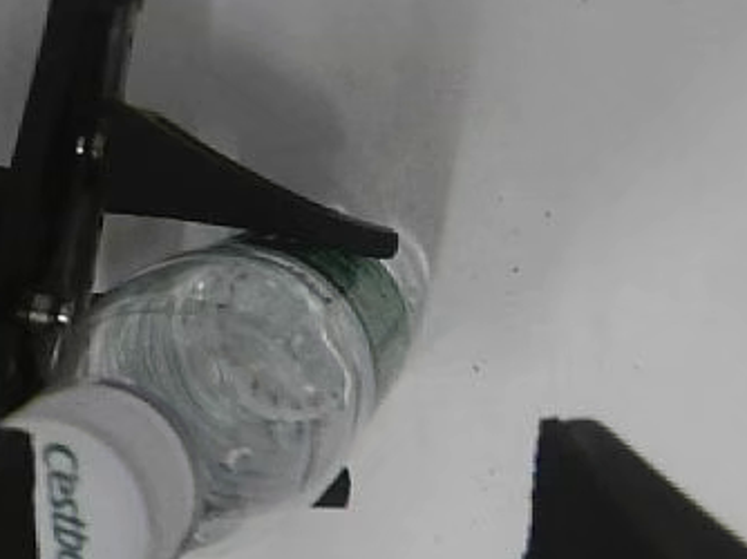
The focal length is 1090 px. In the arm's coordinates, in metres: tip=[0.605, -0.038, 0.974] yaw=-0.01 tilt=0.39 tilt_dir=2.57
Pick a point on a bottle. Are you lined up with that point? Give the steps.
Bottle: pixel (224, 381)
Spot straight below the gripper: (504, 224)
Error right in the image ≈ -0.035 m
Error up in the image ≈ -0.011 m
Image right, in the arm's axes = (cos(yaw), sin(yaw)) = (cos(-0.01), sin(-0.01)) = (1.000, -0.010)
Image up, in the arm's axes = (-sin(yaw), cos(yaw)) = (0.010, 1.000)
Move = error right × image right + error up × image up = -0.035 × (1.000, -0.010) + (-0.011) × (0.010, 1.000) = (-0.035, -0.011) m
Target = tip + move = (0.605, -0.038) + (-0.035, -0.011) = (0.570, -0.049) m
Length of the move = √((-0.035)² + (-0.011)²) = 0.037 m
Lined up (within 0.02 m)? 0.037 ≥ 0.02, so no
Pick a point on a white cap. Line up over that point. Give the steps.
White cap: pixel (115, 504)
Spot straight below the gripper: (504, 224)
Error right in the image ≈ -0.028 m
Error up in the image ≈ -0.009 m
Image right, in the arm's axes = (cos(yaw), sin(yaw)) = (cos(-0.01), sin(-0.01)) = (1.000, -0.010)
Image up, in the arm's axes = (-sin(yaw), cos(yaw)) = (0.010, 1.000)
Move = error right × image right + error up × image up = -0.028 × (1.000, -0.010) + (-0.009) × (0.010, 1.000) = (-0.028, -0.009) m
Target = tip + move = (0.605, -0.038) + (-0.028, -0.009) = (0.577, -0.047) m
Length of the move = √((-0.028)² + (-0.009)²) = 0.029 m
Lined up already (within 0.02 m)? 0.029 ≥ 0.02, so no
